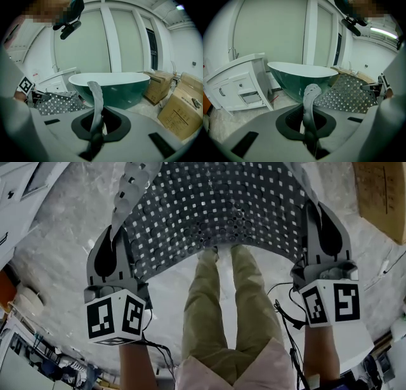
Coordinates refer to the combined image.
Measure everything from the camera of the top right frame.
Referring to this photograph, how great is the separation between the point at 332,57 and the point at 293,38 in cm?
137.3

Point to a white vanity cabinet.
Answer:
[238,85]

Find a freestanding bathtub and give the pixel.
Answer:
(298,79)

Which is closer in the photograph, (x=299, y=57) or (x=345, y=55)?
(x=299, y=57)

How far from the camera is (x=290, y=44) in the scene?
0.858 meters

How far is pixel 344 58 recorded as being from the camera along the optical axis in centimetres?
184.4

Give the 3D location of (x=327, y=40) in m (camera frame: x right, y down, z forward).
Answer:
(0.760, -1.325, 1.199)

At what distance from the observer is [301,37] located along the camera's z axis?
87.9cm

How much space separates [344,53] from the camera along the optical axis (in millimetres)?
1698

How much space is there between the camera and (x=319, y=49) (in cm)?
123.6

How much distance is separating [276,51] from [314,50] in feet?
2.774

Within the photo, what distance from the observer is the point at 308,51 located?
0.980 meters

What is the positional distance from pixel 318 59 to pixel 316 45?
0.455 meters

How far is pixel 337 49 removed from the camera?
5.611 ft

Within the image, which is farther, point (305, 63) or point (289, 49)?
point (305, 63)

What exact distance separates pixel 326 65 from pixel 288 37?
1504 mm

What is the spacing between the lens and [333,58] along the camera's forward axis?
4.723 feet

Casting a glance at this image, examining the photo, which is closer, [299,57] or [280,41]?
[280,41]

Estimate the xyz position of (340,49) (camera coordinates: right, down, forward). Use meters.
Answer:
(1.726, -1.521, 1.734)
